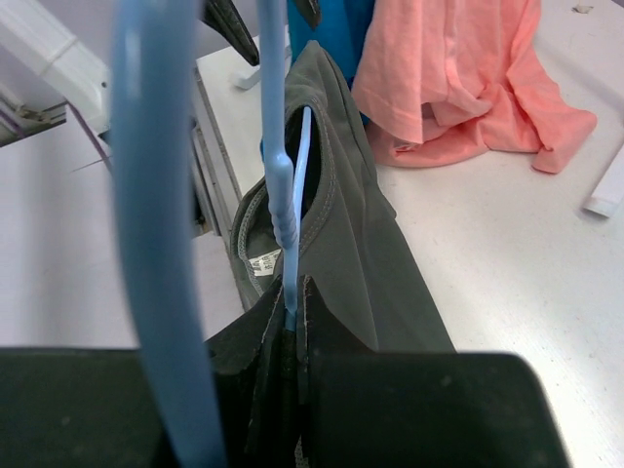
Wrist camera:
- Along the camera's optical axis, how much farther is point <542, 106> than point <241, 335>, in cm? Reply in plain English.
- Depth difference is 42.9 centimetres.
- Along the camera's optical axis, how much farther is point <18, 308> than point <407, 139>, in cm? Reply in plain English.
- Depth difference is 15.1 centimetres.
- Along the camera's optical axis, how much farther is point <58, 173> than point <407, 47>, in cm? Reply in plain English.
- Depth difference is 33.0 centimetres.
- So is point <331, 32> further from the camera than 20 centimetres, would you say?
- yes
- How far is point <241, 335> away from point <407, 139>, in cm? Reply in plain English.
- About 34.3 centimetres.
